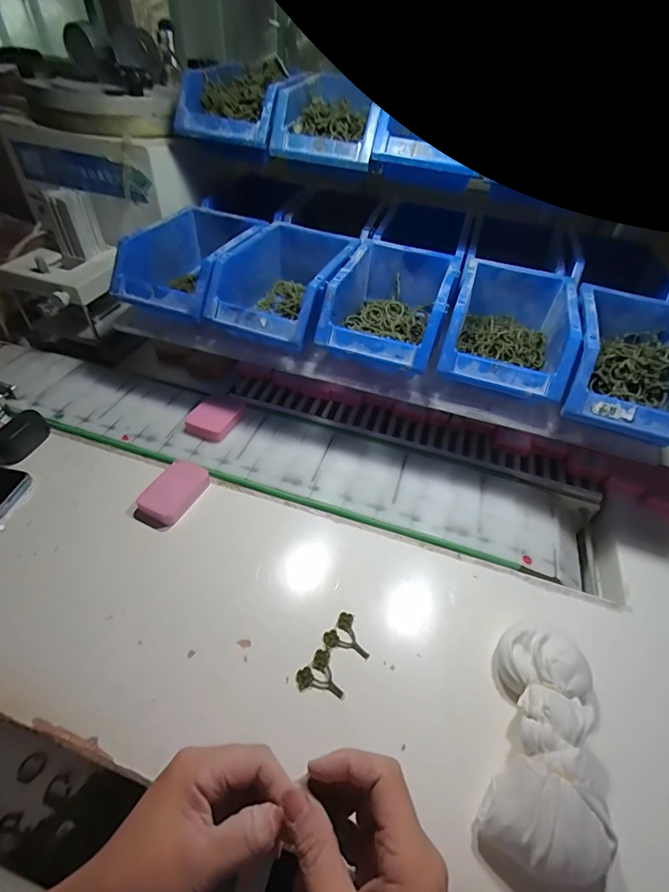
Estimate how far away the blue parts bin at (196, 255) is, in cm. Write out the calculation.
Endpoints: (110, 292), (264, 224)
True span: about 21.1 cm
Span in the image = sqrt((264 - 110)^2 + (292 - 224)^2) = 168 px
Focal length: about 410 px
Depth = focal length * true span / span in the image = 410 * 21.1 / 168 = 51.5 cm
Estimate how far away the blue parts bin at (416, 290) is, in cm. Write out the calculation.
Endpoints: (410, 247), (372, 367)
True span: about 14.6 cm
Span in the image = sqrt((410 - 372)^2 + (367 - 247)^2) = 126 px
Depth = focal length * true span / span in the image = 410 * 14.6 / 126 = 47.5 cm
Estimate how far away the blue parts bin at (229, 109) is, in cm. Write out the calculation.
Endpoints: (181, 80), (287, 79)
True span: about 13.6 cm
Span in the image = sqrt((287 - 181)^2 + (80 - 79)^2) = 106 px
Depth = focal length * true span / span in the image = 410 * 13.6 / 106 = 52.6 cm
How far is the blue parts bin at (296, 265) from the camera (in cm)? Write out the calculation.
Endpoints: (300, 226), (240, 337)
True span: about 15.4 cm
Span in the image = sqrt((300 - 240)^2 + (337 - 226)^2) = 126 px
Depth = focal length * true span / span in the image = 410 * 15.4 / 126 = 50.1 cm
